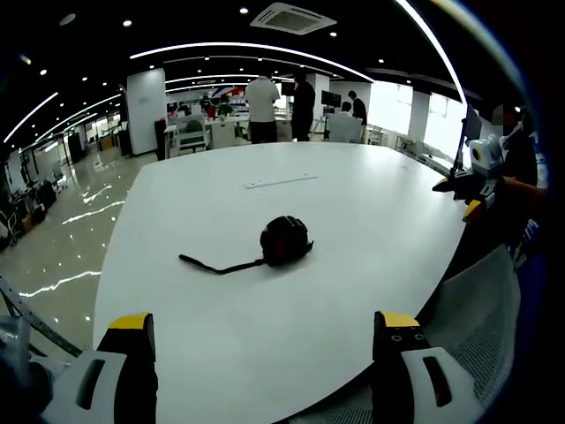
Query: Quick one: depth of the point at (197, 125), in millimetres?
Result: 2454 millimetres
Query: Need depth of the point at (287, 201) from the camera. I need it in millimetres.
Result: 538 millimetres
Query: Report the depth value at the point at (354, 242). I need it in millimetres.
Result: 403 millimetres
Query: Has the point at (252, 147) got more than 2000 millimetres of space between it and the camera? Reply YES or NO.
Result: NO
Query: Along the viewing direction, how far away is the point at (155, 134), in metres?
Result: 3.750 metres
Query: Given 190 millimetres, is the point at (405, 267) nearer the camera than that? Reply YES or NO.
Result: NO
